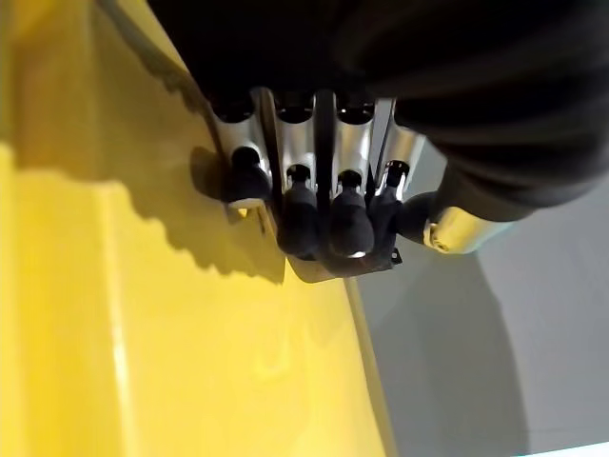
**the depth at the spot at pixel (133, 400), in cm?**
4.6

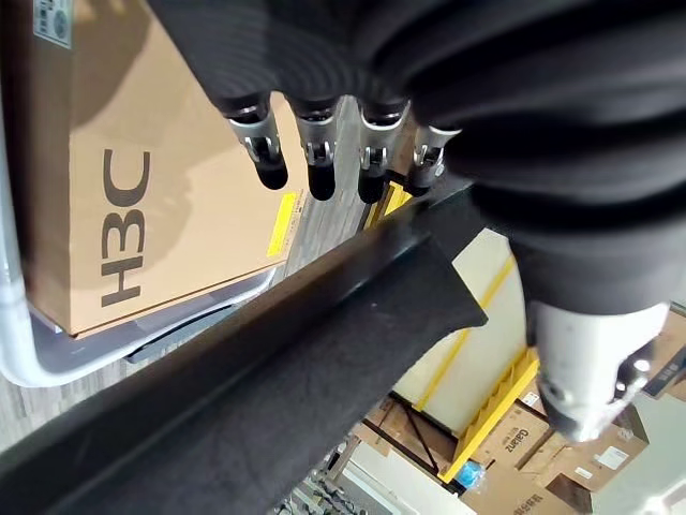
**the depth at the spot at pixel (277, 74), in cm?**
7.1

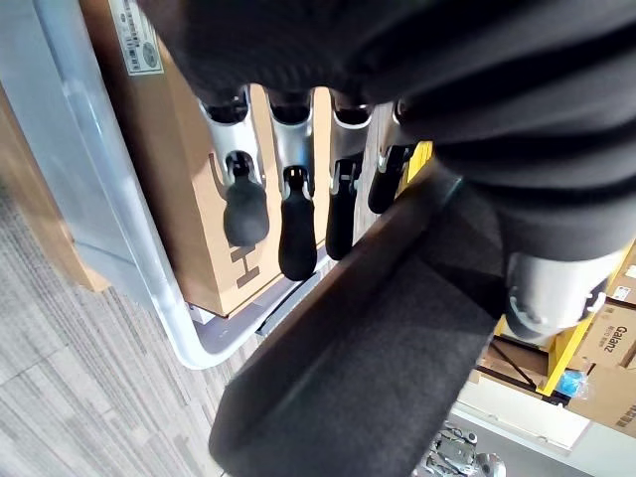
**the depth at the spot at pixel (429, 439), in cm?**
7.5

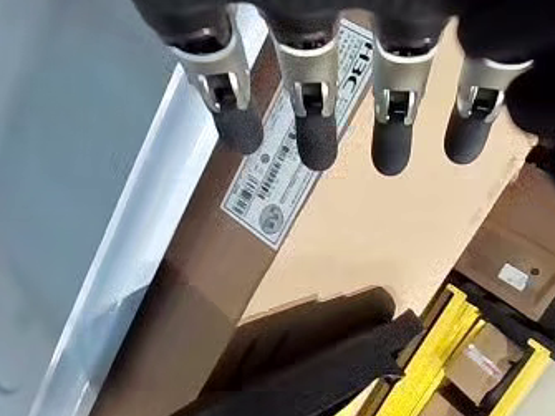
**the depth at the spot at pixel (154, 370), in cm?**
31.0

